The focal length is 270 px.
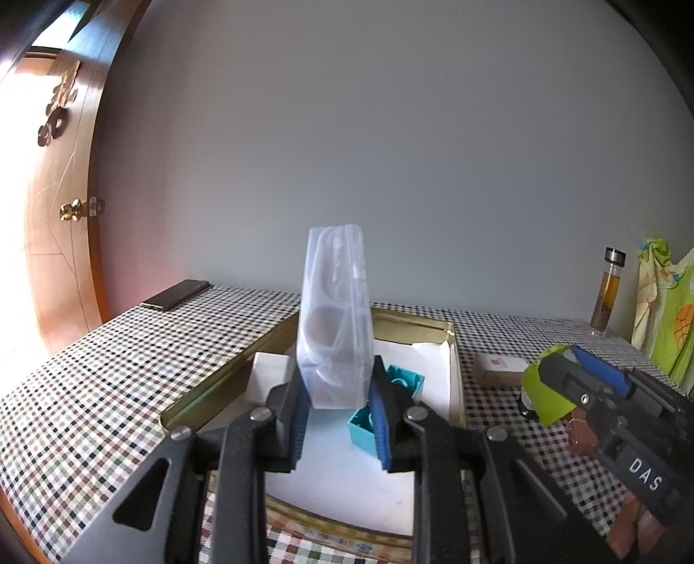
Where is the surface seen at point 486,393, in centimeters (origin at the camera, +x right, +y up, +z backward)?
(17.0, -11.3, -25.6)

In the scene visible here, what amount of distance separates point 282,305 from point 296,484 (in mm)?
351

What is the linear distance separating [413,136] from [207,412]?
53.3cm

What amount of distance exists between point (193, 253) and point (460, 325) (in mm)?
600

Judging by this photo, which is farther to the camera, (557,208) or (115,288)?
(115,288)

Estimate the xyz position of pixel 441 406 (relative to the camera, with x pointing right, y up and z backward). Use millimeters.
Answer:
(100, -108, -230)

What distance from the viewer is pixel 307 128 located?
0.45 meters

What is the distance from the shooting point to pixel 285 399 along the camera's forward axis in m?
0.09

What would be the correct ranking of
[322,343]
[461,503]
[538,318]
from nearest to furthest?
[461,503]
[322,343]
[538,318]

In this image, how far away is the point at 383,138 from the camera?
1.436 ft

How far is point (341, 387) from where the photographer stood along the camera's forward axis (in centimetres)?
8.7

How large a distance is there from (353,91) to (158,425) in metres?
0.60

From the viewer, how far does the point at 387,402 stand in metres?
0.08

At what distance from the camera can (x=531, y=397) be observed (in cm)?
12.1

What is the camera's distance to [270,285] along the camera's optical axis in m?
0.56

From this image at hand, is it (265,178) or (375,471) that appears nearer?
(375,471)

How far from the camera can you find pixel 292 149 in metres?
0.47
